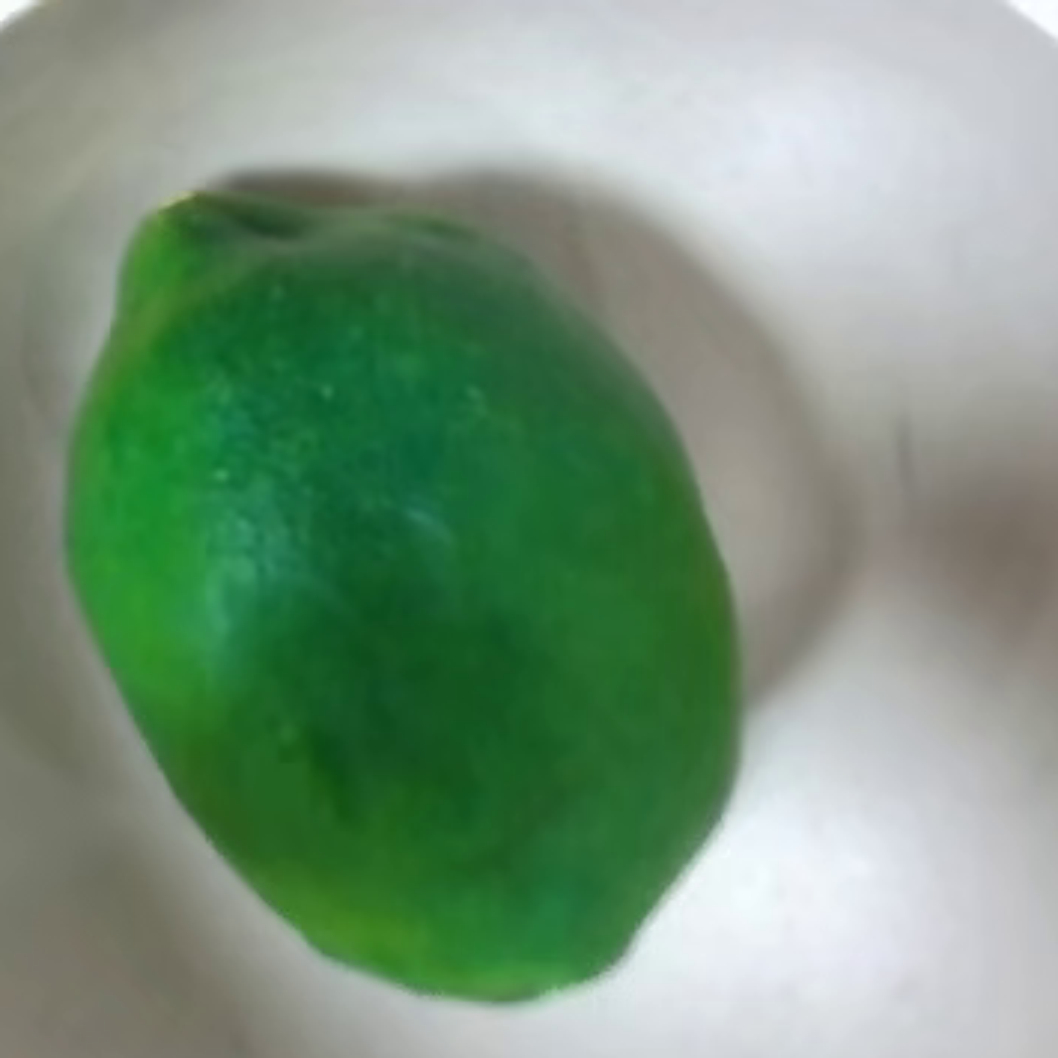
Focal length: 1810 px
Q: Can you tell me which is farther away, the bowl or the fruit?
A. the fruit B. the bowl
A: B.
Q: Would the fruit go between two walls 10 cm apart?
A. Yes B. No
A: A.
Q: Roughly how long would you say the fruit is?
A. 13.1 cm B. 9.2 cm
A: B.
